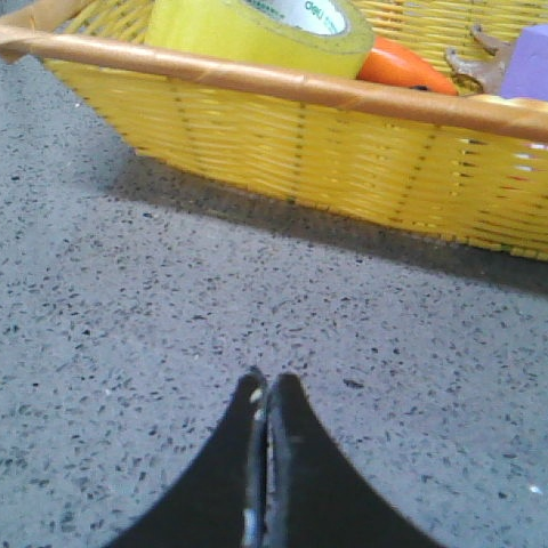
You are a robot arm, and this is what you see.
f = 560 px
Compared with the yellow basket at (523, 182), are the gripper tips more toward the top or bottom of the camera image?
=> Bottom
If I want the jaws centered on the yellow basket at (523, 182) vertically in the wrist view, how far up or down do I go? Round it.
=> Up by 0.03 metres
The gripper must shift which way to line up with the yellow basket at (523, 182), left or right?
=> Right
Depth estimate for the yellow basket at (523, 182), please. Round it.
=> ~0.20 metres
